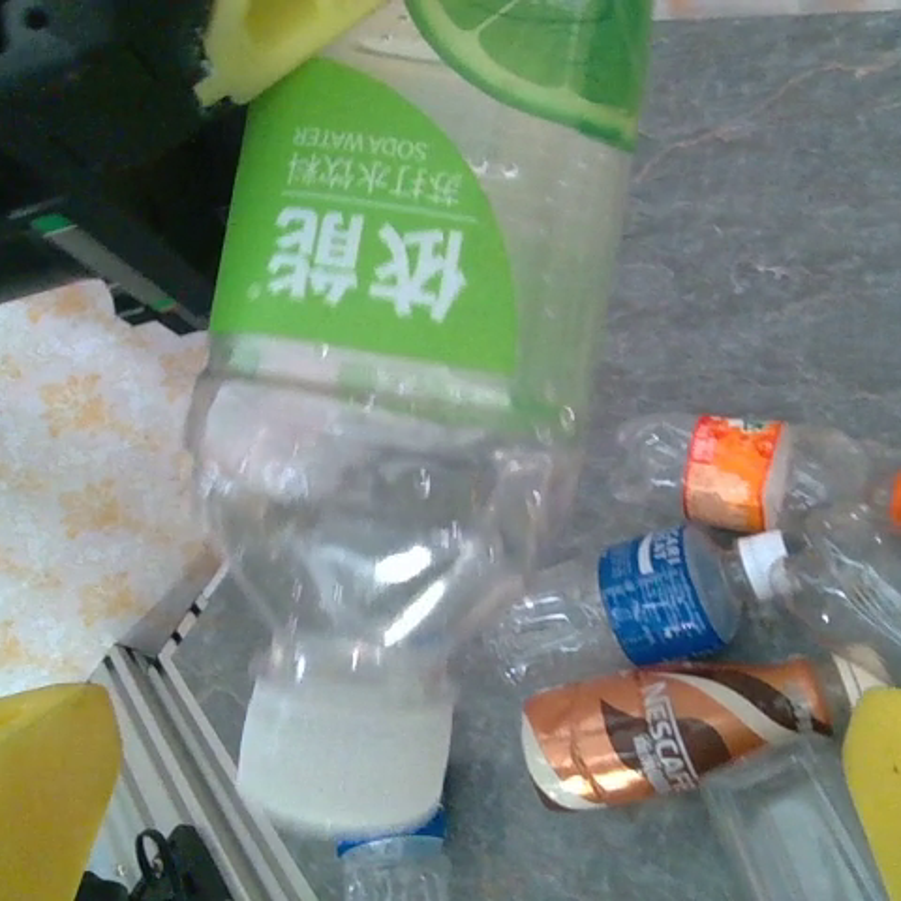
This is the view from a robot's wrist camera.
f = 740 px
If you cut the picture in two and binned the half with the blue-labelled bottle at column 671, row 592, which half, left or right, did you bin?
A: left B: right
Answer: B
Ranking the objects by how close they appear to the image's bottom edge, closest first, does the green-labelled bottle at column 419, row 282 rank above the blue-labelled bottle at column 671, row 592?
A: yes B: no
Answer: B
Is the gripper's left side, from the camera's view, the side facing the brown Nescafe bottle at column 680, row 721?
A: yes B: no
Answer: B
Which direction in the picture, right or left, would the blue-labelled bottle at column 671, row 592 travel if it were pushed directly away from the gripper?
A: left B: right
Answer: B
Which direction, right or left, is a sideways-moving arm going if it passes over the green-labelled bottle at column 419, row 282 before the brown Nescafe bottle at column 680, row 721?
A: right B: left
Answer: A
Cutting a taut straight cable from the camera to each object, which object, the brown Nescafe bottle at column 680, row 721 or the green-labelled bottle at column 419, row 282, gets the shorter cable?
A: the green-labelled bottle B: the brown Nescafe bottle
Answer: A
